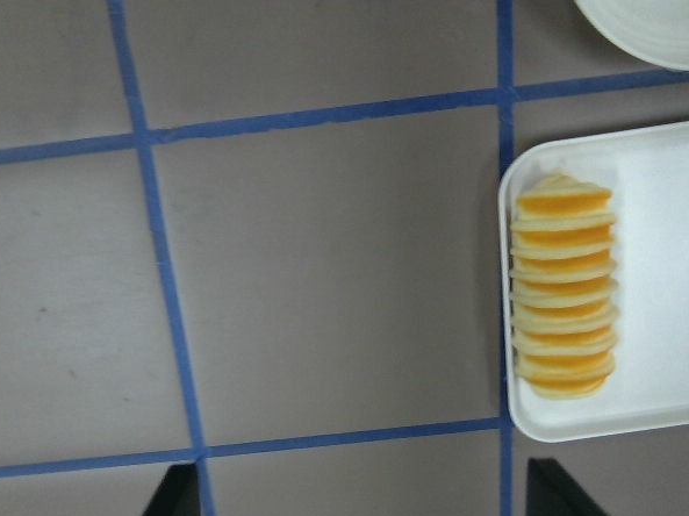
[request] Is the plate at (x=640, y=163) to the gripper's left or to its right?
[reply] Right
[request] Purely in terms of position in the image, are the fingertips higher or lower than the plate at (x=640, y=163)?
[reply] Lower
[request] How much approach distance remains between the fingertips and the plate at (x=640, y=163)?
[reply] 8.3 in
